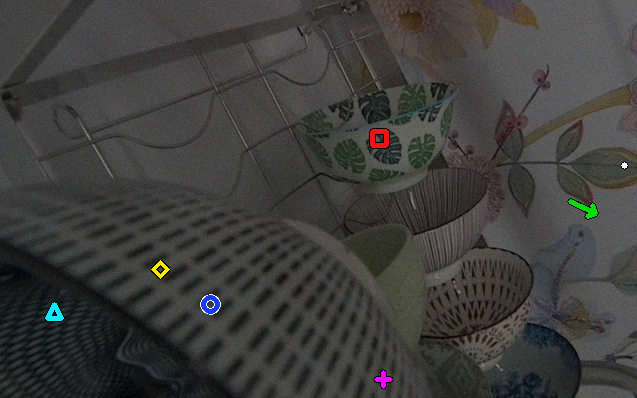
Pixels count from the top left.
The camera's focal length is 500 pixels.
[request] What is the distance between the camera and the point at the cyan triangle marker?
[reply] 0.122m
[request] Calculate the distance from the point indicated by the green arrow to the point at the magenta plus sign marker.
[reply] 0.470m
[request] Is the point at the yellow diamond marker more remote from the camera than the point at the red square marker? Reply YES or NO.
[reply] NO
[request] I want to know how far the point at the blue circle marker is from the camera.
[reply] 0.066m
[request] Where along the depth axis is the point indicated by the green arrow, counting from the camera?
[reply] 0.456m
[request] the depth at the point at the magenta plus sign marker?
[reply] 0.073m
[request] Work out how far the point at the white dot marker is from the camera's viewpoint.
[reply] 0.417m
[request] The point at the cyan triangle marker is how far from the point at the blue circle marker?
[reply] 0.070m
